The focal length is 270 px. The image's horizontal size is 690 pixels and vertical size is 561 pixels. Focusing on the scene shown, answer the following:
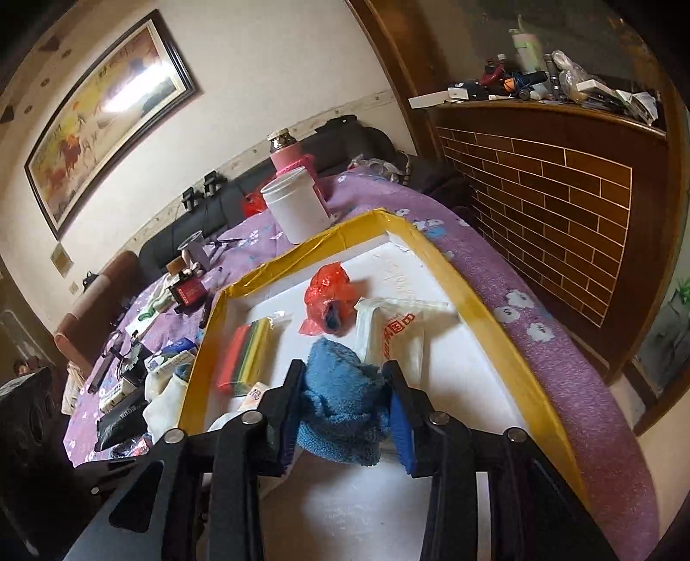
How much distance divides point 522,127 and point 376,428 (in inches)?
32.96

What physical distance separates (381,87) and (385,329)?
188.1 cm

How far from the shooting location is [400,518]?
0.102 meters

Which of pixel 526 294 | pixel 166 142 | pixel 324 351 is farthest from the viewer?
pixel 166 142

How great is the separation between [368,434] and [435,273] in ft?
0.488

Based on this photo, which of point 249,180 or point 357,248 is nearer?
point 357,248

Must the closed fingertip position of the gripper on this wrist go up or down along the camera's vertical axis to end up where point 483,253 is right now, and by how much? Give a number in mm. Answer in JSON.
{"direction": "up", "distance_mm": 80}

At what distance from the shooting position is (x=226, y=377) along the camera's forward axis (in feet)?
0.733

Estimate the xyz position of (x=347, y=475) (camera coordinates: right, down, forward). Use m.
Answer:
(0.004, 0.107, 0.134)

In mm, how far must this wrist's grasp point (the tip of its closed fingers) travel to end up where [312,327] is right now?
124

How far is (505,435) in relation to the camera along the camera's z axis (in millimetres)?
63

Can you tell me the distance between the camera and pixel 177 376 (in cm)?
21.3

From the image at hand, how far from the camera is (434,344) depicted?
17.7cm

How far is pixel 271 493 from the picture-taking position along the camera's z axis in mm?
140

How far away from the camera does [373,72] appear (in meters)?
1.286

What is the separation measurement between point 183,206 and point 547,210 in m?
2.038

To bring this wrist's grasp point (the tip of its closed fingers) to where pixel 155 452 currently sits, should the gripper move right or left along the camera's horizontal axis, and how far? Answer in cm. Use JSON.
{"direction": "left", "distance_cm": 5.6}

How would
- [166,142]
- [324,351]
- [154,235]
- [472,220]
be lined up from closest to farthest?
1. [324,351]
2. [472,220]
3. [166,142]
4. [154,235]

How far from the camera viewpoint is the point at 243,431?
68mm

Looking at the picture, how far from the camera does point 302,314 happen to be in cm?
27.5

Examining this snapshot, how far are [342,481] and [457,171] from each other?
4.058 feet

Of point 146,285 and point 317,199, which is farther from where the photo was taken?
point 146,285

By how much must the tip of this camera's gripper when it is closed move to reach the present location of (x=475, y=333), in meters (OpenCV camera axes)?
(0.085, -0.014, 0.024)

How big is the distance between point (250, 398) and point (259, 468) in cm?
12.7

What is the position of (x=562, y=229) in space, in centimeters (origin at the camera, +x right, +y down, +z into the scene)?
(65.7, -20.3, 56.2)

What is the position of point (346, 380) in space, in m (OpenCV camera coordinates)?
(0.002, 0.032, 0.099)

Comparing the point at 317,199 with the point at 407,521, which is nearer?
the point at 407,521
